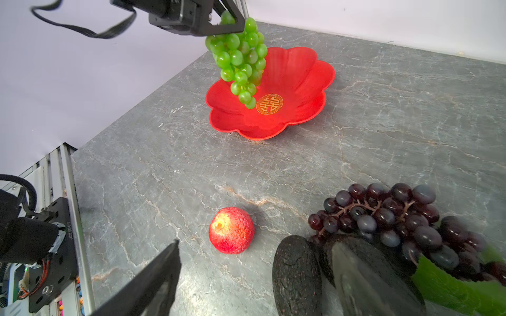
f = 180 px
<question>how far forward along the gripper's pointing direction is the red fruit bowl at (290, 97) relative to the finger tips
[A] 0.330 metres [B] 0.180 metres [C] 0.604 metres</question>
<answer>[A]</answer>
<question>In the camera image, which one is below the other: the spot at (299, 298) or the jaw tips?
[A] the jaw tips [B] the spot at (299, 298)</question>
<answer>[B]</answer>
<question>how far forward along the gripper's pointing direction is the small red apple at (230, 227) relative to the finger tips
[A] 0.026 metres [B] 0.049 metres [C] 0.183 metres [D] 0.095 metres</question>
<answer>[D]</answer>
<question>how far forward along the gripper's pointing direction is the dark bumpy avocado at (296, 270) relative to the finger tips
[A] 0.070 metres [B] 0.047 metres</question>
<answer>[B]</answer>
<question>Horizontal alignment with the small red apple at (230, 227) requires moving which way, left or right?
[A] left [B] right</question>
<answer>[A]</answer>
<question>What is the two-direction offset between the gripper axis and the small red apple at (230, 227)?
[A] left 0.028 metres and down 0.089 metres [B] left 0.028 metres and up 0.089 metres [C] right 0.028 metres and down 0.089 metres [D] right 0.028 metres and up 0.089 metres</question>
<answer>[A]</answer>
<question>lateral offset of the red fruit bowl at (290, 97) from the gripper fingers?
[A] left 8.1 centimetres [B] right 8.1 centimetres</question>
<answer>[B]</answer>
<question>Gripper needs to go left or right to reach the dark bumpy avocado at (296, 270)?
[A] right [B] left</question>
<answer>[A]</answer>
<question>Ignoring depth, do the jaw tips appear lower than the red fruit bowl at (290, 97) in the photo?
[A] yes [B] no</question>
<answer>[A]</answer>
